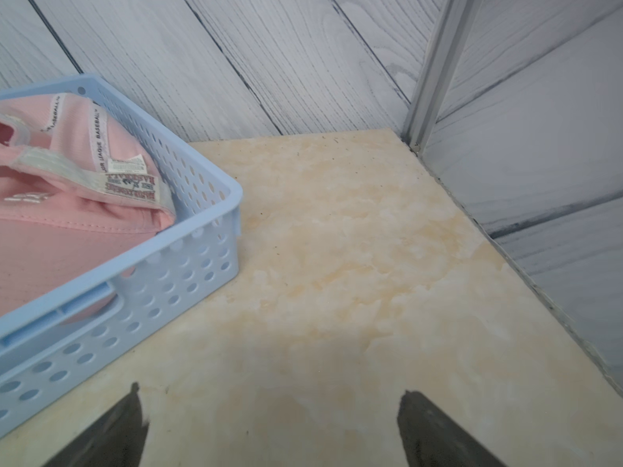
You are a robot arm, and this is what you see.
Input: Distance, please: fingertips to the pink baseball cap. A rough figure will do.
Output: approximately 0.20 metres
